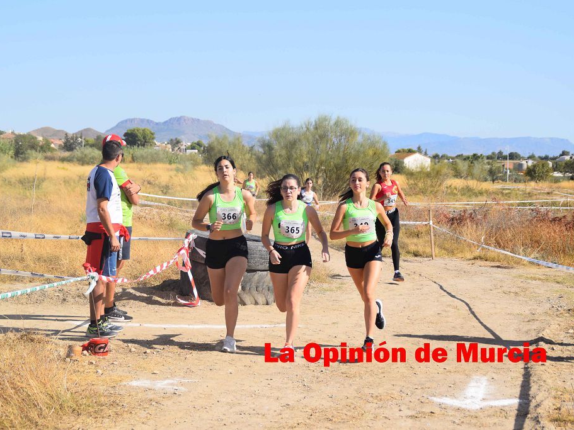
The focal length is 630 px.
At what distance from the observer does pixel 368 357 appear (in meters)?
6.49

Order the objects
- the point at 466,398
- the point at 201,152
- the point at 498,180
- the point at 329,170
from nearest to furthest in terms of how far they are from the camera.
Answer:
the point at 466,398 < the point at 329,170 < the point at 201,152 < the point at 498,180

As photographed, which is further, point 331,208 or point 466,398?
point 331,208

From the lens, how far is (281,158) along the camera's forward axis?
31.1 metres

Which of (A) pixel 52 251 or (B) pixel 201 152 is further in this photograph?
(B) pixel 201 152

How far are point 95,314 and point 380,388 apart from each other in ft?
10.4

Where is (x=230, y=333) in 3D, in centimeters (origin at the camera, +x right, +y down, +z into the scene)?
(-60, 125, 668)

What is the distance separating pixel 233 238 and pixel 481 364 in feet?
9.25

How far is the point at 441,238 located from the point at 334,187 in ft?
44.5

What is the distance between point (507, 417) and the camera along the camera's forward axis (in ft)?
15.5

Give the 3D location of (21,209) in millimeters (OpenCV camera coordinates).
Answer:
(-7028, -133, 16799)

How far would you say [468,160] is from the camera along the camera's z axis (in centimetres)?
7745

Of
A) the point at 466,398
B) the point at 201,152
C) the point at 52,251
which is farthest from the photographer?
the point at 201,152

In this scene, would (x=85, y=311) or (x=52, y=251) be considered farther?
(x=52, y=251)

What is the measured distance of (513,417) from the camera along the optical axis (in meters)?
4.71

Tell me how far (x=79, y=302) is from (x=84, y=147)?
54.8m

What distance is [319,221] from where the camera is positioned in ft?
22.2

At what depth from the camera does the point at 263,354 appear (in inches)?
262

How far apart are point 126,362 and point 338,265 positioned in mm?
7621

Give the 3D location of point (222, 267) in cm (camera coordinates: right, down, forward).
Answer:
(-68, 56, 670)

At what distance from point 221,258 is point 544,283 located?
6.85 meters

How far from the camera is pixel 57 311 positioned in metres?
8.59

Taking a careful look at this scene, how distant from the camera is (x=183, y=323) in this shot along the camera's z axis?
800cm
